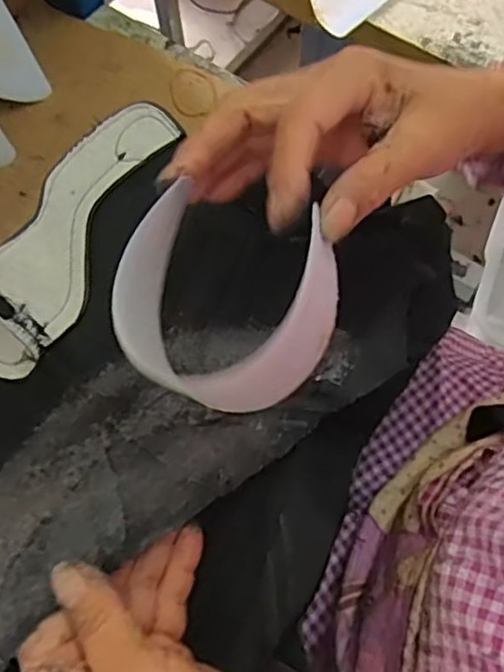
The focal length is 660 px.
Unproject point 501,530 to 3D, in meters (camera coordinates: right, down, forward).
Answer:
(0.101, 0.077, 0.275)

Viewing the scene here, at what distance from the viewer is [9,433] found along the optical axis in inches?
13.79

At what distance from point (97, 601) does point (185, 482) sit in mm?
67

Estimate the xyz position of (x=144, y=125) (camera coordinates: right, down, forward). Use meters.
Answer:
(-0.063, -0.126, 0.382)

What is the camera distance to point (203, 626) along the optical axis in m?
0.369

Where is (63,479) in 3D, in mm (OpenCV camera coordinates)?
(-87, 64, 325)

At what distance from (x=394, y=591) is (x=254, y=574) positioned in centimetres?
9.5

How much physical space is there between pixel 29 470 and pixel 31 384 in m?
0.050

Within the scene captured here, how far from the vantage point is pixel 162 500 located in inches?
12.82

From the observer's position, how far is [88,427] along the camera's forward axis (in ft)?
1.113

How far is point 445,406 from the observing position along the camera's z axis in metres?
0.528

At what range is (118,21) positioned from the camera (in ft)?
1.973

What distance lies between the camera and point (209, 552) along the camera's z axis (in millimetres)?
364

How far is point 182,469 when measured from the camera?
337mm

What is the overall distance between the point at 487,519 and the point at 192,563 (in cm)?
13.8

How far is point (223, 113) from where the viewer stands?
0.924 ft

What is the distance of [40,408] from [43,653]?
0.115 metres
